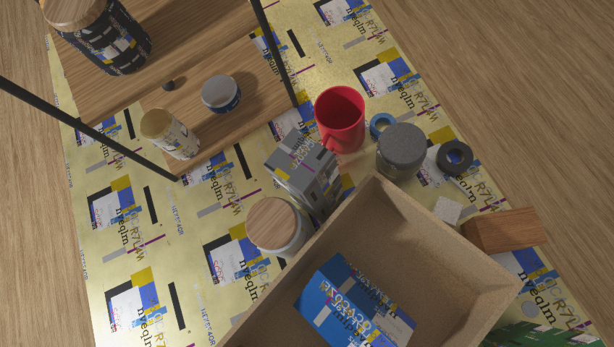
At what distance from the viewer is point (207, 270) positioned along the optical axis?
653 millimetres

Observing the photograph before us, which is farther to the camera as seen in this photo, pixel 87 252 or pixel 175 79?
pixel 175 79

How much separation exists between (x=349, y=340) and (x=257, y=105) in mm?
502

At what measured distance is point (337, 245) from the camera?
623 millimetres

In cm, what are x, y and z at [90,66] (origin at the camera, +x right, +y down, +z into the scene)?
(-34.4, -17.1, 53.2)

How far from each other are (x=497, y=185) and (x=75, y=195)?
1.42 m

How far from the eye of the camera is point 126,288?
2.195 ft

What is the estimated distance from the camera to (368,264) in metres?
0.60

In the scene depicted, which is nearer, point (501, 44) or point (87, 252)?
point (87, 252)

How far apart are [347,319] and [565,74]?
1559 mm

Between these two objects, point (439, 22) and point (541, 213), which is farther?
point (439, 22)

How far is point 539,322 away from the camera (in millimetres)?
534

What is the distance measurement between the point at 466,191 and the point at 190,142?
548 millimetres

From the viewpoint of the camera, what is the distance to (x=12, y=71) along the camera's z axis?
2031mm

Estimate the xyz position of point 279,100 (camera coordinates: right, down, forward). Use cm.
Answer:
(-6.0, -16.1, 73.9)

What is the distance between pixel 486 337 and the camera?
0.52m

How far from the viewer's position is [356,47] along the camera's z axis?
29.84 inches

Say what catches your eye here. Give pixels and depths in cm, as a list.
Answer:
- mug [340,116]: 70.5 cm
- can [221,94]: 72.8 cm
- jar [277,227]: 49.9 cm
